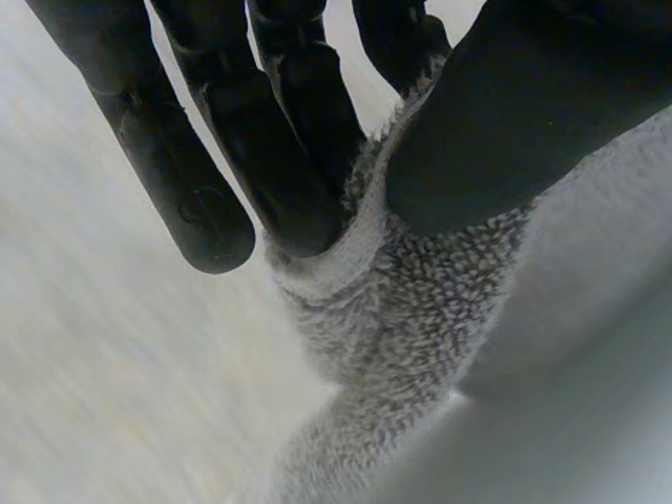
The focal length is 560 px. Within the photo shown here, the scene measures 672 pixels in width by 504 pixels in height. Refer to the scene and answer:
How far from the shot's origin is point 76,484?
0.582 m

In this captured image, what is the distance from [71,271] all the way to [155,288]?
0.277 feet

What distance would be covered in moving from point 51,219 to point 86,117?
0.113m

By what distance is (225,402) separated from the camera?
0.630m

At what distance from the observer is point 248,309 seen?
0.643 m

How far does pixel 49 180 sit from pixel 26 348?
0.566ft

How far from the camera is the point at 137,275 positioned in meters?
0.610

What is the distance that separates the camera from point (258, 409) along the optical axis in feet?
2.100

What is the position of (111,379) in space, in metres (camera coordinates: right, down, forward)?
(-0.236, 0.135, 0.597)

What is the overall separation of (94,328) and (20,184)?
0.535 ft

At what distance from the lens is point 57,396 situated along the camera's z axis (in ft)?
1.908

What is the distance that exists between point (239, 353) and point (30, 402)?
213 millimetres

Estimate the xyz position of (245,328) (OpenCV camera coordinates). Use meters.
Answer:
(-0.102, 0.087, 0.641)

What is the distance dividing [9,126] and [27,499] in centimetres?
37.6

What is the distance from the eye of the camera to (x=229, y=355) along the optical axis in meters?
0.634

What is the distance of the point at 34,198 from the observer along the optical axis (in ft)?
1.917

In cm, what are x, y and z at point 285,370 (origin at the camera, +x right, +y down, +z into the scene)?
(-5.8, 13.9, 65.2)

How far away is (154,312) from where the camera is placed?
61.3 cm
